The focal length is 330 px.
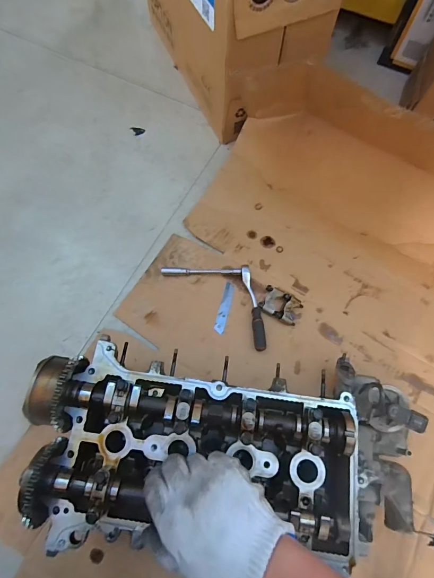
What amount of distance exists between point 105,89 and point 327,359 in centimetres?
78.8

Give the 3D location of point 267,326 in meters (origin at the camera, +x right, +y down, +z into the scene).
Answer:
(0.085, 0.065, 0.566)

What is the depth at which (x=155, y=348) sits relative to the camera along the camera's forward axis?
55.6 centimetres

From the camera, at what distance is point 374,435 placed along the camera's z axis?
17.20 inches

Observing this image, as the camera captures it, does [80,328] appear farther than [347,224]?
No

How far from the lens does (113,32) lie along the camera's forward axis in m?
0.947

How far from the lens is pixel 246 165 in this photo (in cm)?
67.9

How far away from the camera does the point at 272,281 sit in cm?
60.3

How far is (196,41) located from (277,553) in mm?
792

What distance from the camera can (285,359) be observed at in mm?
552

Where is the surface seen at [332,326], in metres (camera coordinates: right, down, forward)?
(0.199, 0.065, 0.573)

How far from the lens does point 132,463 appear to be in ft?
1.302

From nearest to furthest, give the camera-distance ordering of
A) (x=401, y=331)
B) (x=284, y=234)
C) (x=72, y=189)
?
(x=401, y=331), (x=284, y=234), (x=72, y=189)

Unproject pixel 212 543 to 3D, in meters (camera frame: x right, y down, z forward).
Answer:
(-0.004, 0.214, 0.280)

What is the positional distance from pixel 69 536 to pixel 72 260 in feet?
1.415

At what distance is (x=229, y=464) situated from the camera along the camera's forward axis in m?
0.327

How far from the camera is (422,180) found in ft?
2.027

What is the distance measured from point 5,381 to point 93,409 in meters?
0.229

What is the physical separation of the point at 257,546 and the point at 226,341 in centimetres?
31.3

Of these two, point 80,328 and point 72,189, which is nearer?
point 80,328

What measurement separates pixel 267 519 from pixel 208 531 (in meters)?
0.053

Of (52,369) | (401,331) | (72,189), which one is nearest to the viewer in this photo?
(52,369)

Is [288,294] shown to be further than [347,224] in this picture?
No
